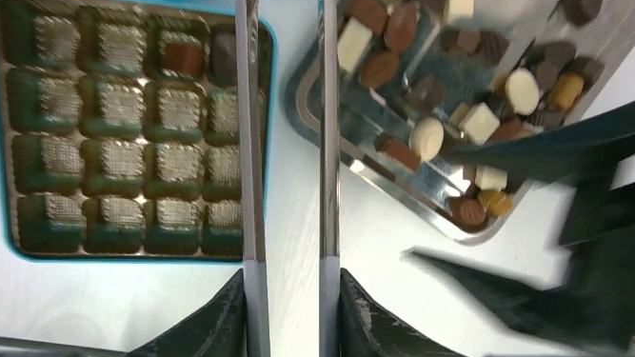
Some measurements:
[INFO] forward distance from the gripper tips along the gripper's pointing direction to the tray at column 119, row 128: 16.0 cm
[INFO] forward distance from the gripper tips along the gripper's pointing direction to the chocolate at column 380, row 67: 23.9 cm
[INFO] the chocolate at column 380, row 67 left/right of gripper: Right
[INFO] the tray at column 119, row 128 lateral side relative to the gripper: Left
